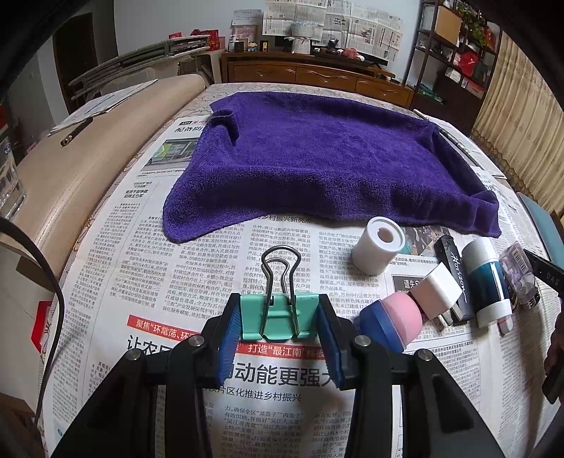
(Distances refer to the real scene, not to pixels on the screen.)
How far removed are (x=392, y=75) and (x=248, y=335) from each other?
2334 millimetres

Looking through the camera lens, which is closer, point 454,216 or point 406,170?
point 454,216

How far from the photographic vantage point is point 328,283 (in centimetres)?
13.7

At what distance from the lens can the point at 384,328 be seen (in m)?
0.101

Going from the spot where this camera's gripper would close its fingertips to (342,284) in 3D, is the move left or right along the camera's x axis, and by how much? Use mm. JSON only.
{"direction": "right", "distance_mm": 42}

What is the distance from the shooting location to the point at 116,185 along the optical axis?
0.614 ft

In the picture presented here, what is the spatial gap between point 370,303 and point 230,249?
3.99 inches

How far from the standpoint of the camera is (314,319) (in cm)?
11.1

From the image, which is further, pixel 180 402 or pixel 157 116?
pixel 157 116

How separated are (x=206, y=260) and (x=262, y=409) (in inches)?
3.98

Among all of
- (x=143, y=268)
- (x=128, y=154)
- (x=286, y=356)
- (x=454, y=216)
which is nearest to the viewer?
(x=286, y=356)

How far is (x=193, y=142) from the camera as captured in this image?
23.2 centimetres

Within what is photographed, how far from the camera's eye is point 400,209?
159 millimetres

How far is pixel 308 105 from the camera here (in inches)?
10.50

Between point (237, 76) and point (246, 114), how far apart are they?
188.5cm

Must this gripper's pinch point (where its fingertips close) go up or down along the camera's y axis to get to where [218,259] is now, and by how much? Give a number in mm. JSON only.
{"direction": "up", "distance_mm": 25}

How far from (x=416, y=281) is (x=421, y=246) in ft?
0.124

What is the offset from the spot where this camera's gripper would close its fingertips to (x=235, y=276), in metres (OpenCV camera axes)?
(-0.027, -0.015, 0.006)

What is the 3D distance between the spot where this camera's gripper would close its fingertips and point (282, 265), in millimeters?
25

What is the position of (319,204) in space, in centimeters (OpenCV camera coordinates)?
(2.9, -3.0, 15.2)

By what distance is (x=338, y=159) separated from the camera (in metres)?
0.211

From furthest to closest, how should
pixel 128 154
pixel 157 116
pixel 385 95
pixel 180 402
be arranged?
pixel 385 95 > pixel 157 116 > pixel 128 154 > pixel 180 402

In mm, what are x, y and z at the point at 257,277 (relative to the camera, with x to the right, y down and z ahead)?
(-13, 21, 136)

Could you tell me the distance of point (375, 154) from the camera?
227 millimetres

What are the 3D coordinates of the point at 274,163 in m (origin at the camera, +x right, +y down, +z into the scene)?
(-0.004, -0.079, 0.200)

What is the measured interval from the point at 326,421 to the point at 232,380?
58mm

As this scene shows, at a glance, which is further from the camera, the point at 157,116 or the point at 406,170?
the point at 157,116
